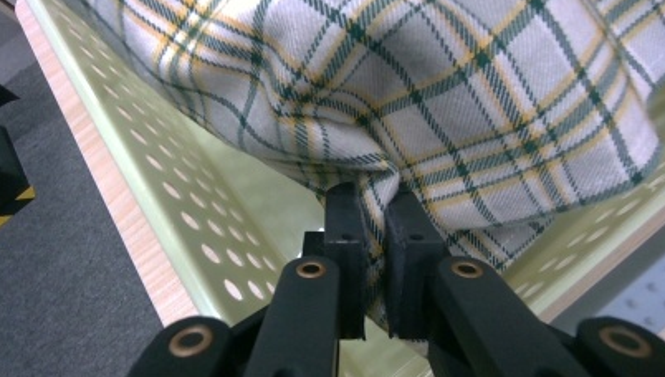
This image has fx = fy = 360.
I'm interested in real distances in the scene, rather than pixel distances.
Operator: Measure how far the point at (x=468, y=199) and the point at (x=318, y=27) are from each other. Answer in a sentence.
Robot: As the crow flies, the point at (x=468, y=199) to the point at (x=318, y=27) is 1.9 inches.
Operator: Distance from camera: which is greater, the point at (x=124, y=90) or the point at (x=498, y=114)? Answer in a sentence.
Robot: Between the point at (x=124, y=90) and the point at (x=498, y=114), the greater distance from the camera belongs to the point at (x=124, y=90).
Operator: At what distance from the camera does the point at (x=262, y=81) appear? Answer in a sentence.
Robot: The distance between the lens and the point at (x=262, y=81) is 3.0 inches.
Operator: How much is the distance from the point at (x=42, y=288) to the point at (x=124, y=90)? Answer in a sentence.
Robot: The distance from the point at (x=42, y=288) to the point at (x=124, y=90) is 45.4 inches.
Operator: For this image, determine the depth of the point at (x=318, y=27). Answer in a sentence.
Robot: Looking through the camera, the point at (x=318, y=27) is about 2.6 inches away.
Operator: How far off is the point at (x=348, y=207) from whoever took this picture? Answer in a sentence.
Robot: The depth at the point at (x=348, y=207) is 3.2 inches.
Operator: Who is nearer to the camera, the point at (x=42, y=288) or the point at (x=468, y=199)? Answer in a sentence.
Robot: Looking at the point at (x=42, y=288) and the point at (x=468, y=199), the camera sits closer to the point at (x=468, y=199).
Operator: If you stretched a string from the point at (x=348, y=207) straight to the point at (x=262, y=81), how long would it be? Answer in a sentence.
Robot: The 3D distance between the point at (x=348, y=207) and the point at (x=262, y=81) comes to 1.3 inches.
